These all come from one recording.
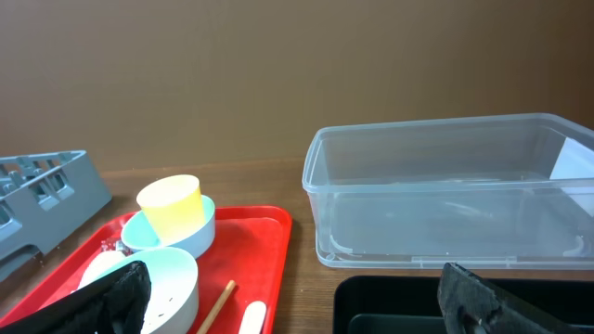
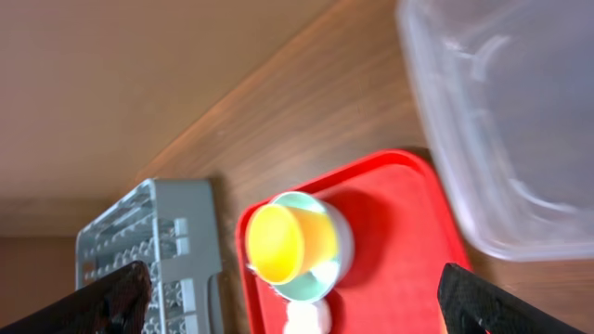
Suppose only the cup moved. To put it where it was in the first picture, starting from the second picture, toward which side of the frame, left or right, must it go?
left
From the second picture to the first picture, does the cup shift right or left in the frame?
left
